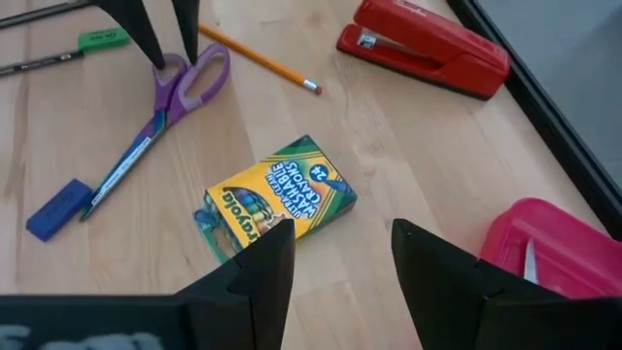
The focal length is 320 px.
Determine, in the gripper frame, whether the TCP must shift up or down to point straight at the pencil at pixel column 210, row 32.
Up

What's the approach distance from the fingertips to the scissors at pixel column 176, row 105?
About 21.1 centimetres

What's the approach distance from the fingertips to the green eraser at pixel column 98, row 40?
About 25.7 centimetres

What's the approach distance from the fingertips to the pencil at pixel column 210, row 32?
About 28.6 centimetres

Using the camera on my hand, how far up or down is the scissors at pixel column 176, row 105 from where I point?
1.3 centimetres up

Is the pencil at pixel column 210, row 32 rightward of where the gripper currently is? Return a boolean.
False

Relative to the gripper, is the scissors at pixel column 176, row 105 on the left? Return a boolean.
True

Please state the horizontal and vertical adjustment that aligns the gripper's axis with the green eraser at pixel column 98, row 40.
23.5 centimetres to the left and 7.4 centimetres up

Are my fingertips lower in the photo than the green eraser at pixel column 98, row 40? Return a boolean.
True

